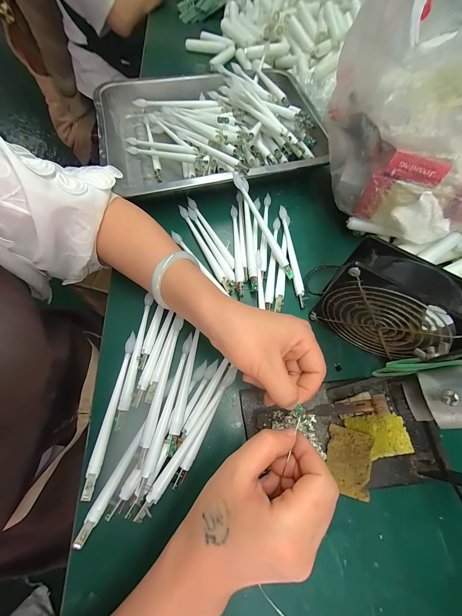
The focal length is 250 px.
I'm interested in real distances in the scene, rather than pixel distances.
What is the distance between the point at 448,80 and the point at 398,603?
1.524 ft

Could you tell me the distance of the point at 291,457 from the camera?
18.8 cm

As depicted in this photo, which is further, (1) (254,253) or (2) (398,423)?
(1) (254,253)

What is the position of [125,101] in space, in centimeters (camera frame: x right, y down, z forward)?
(-17.2, -33.7, 40.6)

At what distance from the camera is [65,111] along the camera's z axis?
0.811 metres

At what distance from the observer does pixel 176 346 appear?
0.284 meters

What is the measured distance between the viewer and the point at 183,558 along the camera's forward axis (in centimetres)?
16.5

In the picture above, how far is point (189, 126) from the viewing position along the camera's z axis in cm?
38.2

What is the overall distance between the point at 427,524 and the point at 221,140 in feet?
1.637

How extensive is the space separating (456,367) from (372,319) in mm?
115

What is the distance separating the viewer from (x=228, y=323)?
19.8 centimetres

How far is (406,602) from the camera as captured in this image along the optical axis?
21.0cm

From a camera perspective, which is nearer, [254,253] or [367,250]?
[367,250]

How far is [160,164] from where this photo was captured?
15.55 inches

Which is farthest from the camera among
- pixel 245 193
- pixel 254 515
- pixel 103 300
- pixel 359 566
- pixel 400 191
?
pixel 103 300

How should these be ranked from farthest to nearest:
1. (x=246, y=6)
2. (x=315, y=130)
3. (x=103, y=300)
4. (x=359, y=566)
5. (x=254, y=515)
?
(x=103, y=300) → (x=246, y=6) → (x=315, y=130) → (x=359, y=566) → (x=254, y=515)

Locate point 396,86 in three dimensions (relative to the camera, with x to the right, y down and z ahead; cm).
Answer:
(15.7, -20.9, 23.5)

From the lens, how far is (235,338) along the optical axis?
0.196 metres

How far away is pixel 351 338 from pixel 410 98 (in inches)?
9.66

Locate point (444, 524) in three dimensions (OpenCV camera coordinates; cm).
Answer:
(19.9, 20.1, 23.1)

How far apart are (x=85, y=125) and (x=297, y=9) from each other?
752mm

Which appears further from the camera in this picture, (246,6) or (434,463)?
(246,6)

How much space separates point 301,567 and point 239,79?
57.1cm
